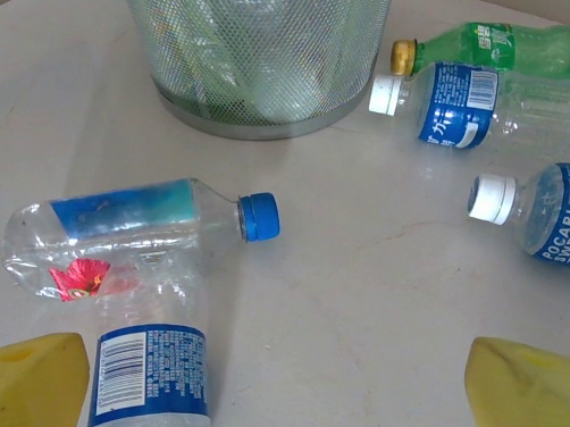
1. On the screen, to get to the Pocari Sweat bottle at 569,216, which vertical direction does the blue-labelled bottle at 467,106 need to take?
down
2. I'm trying to figure out the layout here. Is the blue-labelled bottle at 467,106 on the left or the right of the Pocari Sweat bottle at 569,216 in the photo?
left
